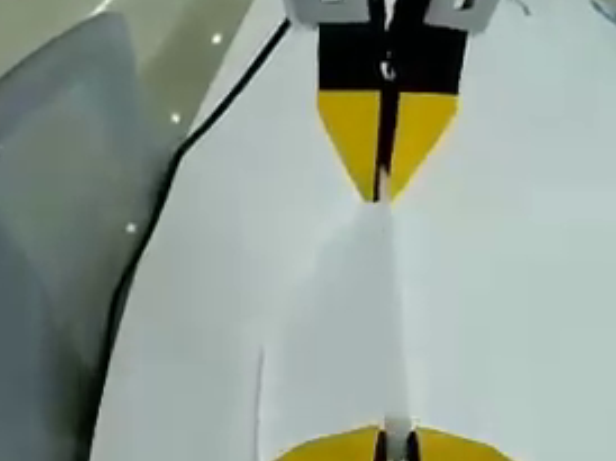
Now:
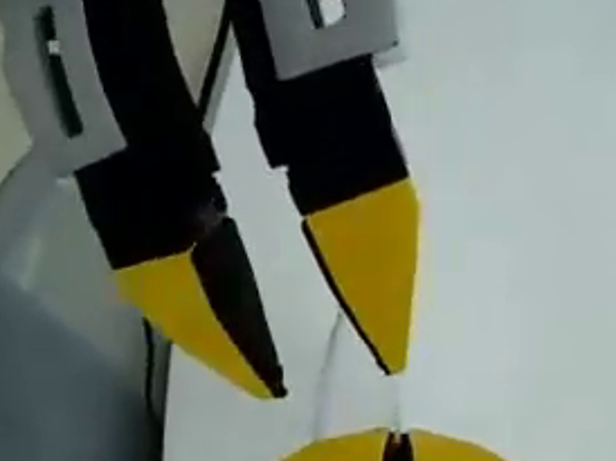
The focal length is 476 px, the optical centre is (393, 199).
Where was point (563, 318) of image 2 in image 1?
[507, 321]
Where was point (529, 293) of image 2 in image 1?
[481, 292]
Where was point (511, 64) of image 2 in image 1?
[499, 88]
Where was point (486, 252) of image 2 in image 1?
[448, 247]
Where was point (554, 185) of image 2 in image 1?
[518, 203]
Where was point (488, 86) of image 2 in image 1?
[476, 103]
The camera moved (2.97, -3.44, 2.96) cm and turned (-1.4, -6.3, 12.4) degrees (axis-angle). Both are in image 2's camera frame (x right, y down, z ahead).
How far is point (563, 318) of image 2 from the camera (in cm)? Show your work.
Match in image 1: (507, 321)
Lens distortion: too large to triangulate
Depth by eye ≈ 44.2 cm
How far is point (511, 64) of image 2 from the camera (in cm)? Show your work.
Match in image 1: (499, 88)
Lens distortion: too large to triangulate
Depth by eye ≈ 73.2 cm
